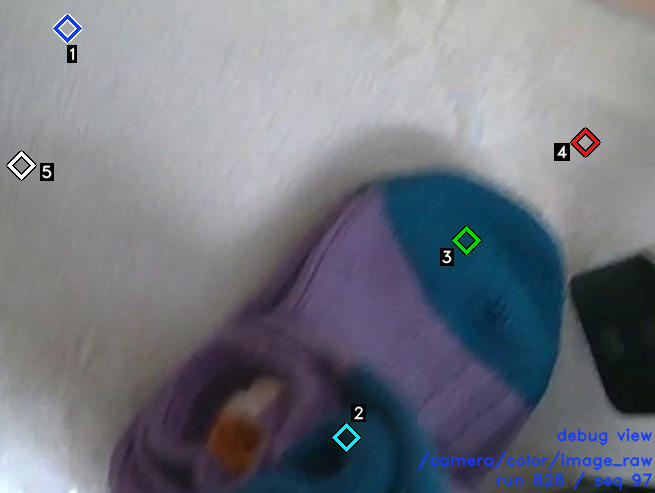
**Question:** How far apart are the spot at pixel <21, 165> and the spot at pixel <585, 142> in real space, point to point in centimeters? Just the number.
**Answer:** 15.6

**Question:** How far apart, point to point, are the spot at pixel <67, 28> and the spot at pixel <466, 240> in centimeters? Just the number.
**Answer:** 9.2

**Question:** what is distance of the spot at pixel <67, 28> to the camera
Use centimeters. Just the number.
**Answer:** 14.3

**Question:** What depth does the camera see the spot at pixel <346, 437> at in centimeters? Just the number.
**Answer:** 11.3

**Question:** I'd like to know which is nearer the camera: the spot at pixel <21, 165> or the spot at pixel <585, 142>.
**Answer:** spot at pixel <21, 165>

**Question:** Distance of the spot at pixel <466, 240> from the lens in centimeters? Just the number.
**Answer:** 18.1

